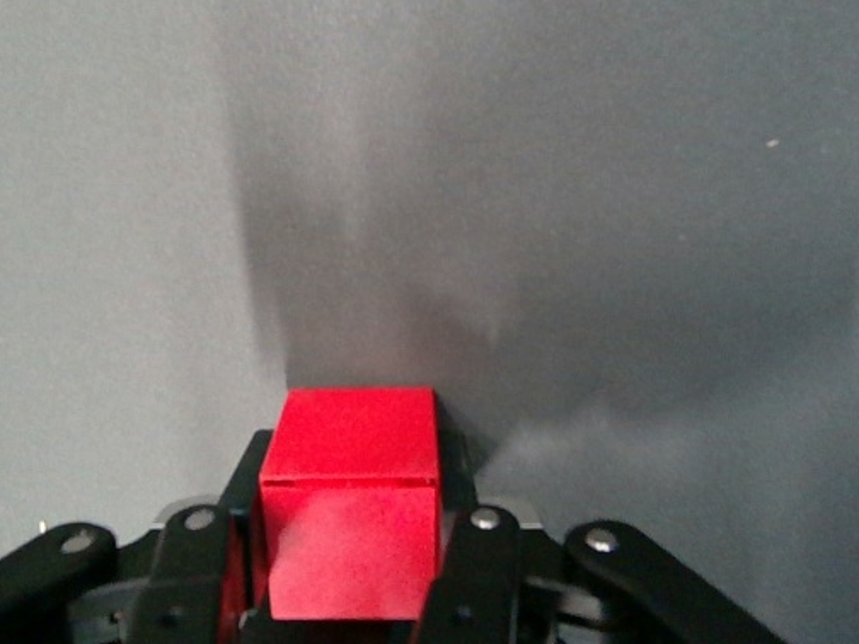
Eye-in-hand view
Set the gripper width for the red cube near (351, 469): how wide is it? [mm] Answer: 33 mm.
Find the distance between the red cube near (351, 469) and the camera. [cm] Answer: 12.6 cm.
